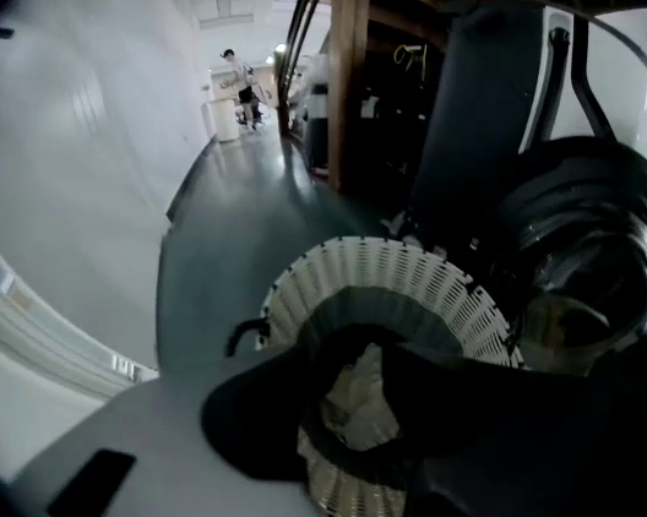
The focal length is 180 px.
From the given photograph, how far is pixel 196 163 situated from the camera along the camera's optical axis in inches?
73.23

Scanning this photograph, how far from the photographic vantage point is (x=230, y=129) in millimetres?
2679

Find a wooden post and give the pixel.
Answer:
(349,54)

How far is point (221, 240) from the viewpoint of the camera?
96.4 cm

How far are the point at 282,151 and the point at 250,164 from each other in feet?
1.674

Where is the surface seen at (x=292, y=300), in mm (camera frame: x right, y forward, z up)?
(-51, 297, -69)

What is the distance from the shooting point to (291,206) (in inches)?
46.14

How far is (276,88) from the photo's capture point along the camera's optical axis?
1901mm

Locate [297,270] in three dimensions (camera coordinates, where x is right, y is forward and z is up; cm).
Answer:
(-4.4, 30.6, -1.9)

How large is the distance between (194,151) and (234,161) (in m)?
0.562

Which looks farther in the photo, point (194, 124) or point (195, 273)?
point (194, 124)

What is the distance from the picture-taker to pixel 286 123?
2.295 metres

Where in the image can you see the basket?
[387,267]

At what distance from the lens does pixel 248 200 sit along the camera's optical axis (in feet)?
4.103

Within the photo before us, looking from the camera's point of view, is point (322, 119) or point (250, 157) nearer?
point (322, 119)

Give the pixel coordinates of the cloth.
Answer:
[357,397]

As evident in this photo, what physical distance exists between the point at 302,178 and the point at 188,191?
1.050 m

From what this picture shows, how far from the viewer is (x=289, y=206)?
117.2 cm

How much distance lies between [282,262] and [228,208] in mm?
680

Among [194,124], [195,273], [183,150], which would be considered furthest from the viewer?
[194,124]
